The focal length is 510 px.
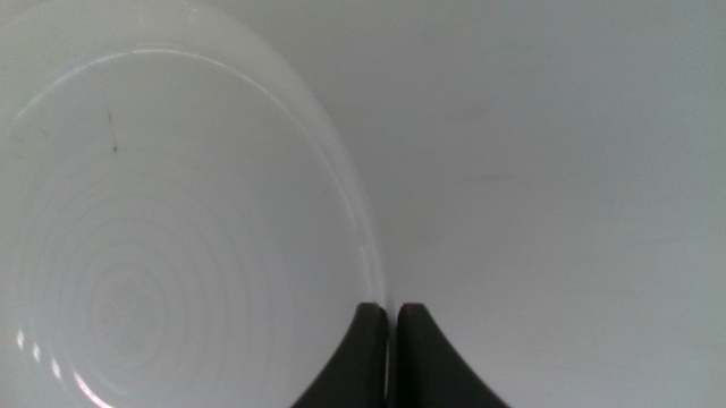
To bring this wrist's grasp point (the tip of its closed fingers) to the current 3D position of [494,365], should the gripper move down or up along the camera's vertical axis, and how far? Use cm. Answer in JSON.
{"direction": "down", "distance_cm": 3.2}

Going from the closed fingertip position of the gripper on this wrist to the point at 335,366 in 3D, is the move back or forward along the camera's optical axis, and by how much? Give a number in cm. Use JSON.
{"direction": "back", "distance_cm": 3.2}

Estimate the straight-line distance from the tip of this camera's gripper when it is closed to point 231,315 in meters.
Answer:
0.057

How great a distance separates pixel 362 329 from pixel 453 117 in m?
0.142

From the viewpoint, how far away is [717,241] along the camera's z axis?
190 millimetres

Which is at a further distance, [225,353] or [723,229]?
[723,229]

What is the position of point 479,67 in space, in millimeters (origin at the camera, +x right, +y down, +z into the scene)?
(53, -60, 221)

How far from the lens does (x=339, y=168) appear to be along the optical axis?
0.765 ft

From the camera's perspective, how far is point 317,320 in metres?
0.156

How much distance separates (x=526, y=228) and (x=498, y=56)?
74mm

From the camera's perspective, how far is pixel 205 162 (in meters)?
0.153

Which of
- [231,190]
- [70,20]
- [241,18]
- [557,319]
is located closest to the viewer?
[231,190]

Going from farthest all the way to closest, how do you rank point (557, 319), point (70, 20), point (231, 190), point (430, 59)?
1. point (430, 59)
2. point (557, 319)
3. point (70, 20)
4. point (231, 190)

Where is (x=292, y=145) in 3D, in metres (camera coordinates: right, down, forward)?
(-0.019, -0.019, 0.157)

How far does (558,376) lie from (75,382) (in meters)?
0.172

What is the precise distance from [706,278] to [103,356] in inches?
8.28

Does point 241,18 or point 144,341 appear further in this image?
point 241,18

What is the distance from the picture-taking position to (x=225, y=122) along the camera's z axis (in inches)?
6.06

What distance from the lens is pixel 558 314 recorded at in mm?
202

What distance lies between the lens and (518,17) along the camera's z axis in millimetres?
218

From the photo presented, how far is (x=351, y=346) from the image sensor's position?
3.71 inches

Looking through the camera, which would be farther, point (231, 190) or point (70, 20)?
point (70, 20)

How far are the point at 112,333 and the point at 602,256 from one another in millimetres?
177

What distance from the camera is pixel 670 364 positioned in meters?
0.190

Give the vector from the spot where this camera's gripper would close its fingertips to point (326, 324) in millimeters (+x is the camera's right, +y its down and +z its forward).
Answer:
(-16, 4, 38)

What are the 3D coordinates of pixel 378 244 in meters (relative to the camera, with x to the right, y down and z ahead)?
(0.010, 0.017, 0.225)

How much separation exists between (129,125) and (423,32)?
0.134m
